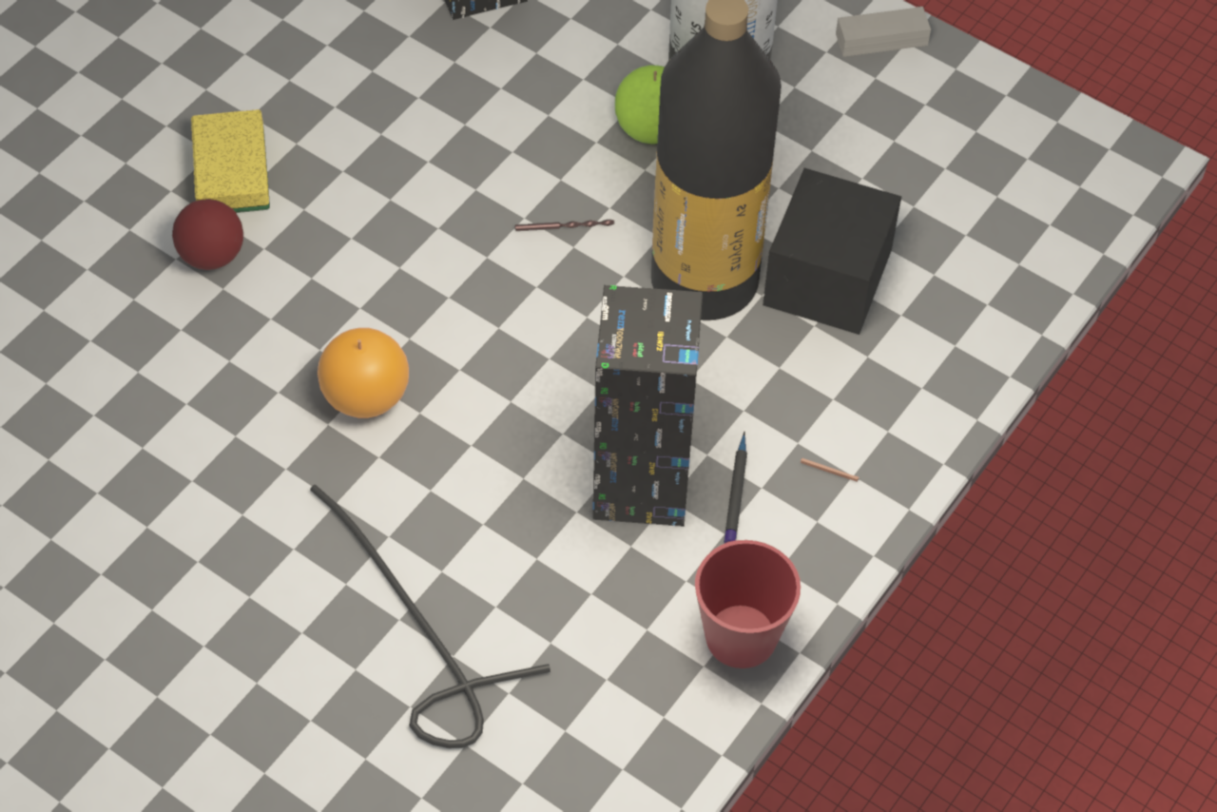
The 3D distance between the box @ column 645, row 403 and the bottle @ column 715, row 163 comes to 0.7 ft.
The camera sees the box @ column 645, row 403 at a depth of 5.2 ft.
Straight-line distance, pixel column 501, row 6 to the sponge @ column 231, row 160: 1.0 ft.
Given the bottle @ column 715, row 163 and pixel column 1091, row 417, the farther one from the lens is pixel column 1091, row 417.
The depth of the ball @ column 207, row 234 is 6.0 ft.
